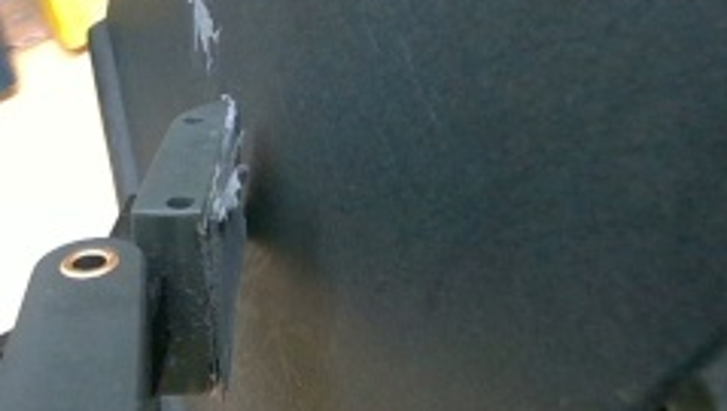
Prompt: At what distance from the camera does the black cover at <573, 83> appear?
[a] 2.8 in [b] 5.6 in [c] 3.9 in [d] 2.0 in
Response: d

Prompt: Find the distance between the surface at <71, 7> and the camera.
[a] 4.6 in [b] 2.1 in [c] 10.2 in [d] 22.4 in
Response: c

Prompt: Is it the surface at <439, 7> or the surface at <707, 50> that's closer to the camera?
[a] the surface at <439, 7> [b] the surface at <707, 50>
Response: b

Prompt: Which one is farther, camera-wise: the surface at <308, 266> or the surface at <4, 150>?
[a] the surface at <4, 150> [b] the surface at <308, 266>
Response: a

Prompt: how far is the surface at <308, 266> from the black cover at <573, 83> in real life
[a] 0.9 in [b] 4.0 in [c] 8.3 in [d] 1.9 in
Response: d

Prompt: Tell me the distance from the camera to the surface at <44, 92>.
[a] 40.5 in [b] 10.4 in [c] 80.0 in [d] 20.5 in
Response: b

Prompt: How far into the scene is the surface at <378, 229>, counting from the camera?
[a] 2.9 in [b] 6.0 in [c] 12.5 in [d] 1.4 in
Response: a

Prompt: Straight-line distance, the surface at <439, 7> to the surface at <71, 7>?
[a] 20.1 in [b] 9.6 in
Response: b

